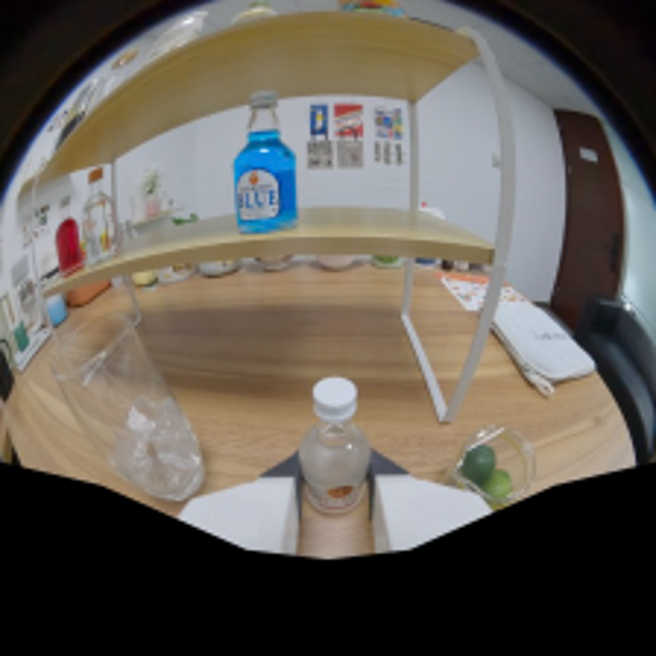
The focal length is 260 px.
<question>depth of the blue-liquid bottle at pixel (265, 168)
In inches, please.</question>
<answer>4.7 in</answer>
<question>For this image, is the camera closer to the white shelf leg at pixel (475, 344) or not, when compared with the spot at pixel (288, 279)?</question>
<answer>yes</answer>
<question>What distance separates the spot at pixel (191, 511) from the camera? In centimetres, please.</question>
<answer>6.2 cm</answer>
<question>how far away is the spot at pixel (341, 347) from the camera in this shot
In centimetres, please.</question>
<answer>31.6 cm</answer>
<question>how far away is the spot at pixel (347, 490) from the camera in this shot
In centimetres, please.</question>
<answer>11.4 cm</answer>
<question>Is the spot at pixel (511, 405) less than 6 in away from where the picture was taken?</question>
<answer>no</answer>
